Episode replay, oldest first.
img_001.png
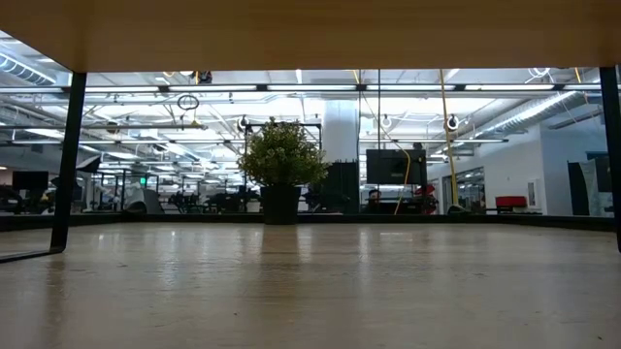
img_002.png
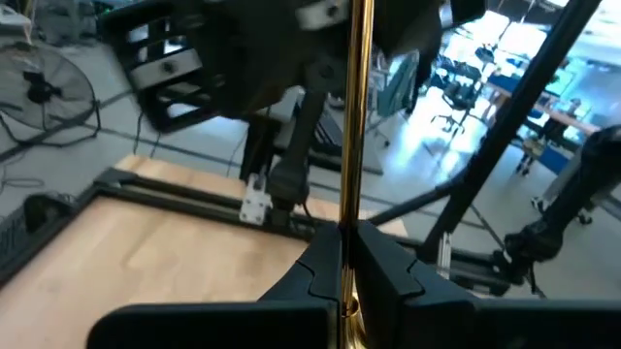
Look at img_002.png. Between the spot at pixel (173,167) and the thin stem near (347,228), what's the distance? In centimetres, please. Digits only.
76.9
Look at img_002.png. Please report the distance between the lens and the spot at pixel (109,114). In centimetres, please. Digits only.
264.1
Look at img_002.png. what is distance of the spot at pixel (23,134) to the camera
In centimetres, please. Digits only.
207.3
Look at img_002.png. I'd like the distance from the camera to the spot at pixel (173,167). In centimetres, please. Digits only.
77.7
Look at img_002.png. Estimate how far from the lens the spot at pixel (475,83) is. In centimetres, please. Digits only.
424.6
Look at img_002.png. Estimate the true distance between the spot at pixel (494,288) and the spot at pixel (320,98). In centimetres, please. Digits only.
63.2
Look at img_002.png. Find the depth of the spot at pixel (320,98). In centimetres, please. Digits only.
58.3
